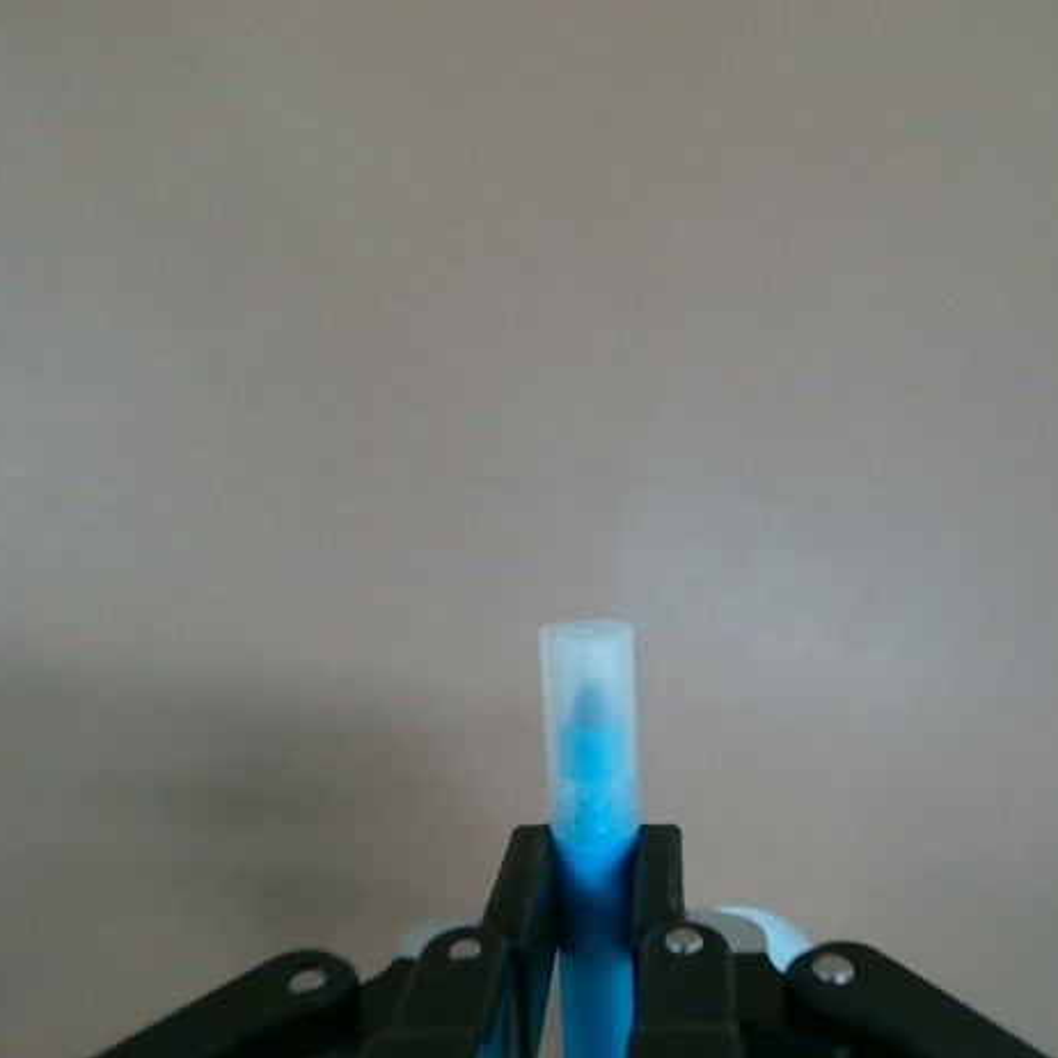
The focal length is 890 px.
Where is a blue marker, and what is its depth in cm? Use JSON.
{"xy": [585, 653], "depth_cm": 14.3}
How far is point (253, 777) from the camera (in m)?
0.34
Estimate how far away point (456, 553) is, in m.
0.35
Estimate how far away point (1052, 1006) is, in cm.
36.1
